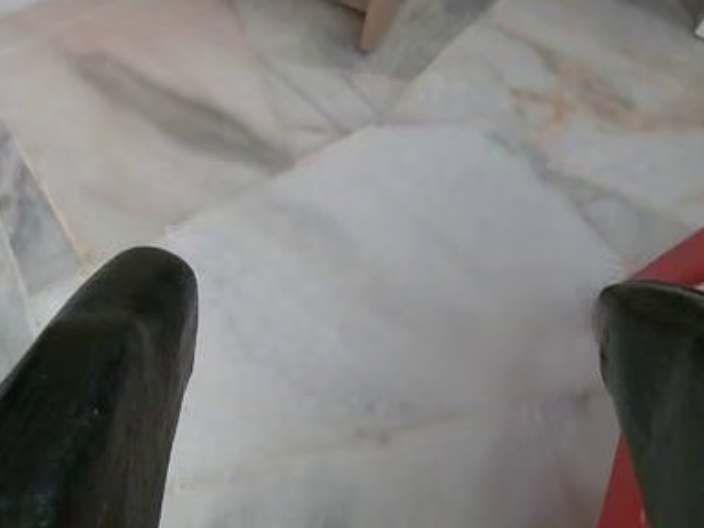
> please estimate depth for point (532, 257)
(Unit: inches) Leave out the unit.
28.9
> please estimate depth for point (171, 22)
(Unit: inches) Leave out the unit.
31.8
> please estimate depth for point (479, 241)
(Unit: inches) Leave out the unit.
28.9
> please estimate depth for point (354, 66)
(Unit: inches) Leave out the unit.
32.2
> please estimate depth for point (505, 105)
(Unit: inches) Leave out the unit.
32.6
